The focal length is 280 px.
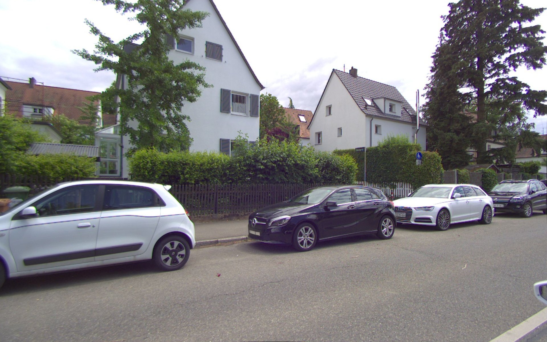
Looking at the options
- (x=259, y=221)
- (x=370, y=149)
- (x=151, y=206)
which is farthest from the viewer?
(x=370, y=149)

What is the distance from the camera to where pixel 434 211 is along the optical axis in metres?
8.86

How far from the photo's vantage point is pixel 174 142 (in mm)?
12641

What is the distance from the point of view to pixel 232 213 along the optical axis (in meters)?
9.91

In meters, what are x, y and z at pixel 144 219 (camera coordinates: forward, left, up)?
(4.69, 2.20, -0.74)

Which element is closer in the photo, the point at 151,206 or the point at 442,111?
the point at 151,206

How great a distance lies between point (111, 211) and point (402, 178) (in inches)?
596

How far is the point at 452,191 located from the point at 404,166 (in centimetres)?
638

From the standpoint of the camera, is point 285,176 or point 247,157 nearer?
point 247,157

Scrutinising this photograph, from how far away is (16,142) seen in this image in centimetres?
787

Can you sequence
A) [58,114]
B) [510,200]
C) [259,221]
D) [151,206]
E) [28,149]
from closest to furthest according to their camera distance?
[151,206]
[259,221]
[28,149]
[510,200]
[58,114]

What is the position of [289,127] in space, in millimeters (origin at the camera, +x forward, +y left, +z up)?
(28071, -1419, 4352)

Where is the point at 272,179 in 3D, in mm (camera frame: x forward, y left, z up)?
(11218, 117, -251)

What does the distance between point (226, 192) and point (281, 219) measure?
478 cm

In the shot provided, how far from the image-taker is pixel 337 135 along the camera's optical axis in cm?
2762

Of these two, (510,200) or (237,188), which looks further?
(510,200)

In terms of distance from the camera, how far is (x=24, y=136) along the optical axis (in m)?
9.13

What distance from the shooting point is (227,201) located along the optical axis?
9.86m

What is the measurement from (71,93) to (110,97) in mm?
29129

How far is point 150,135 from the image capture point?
1253cm

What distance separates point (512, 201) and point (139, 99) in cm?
1692

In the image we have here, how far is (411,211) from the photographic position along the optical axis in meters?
9.00

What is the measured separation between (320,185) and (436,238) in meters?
5.23
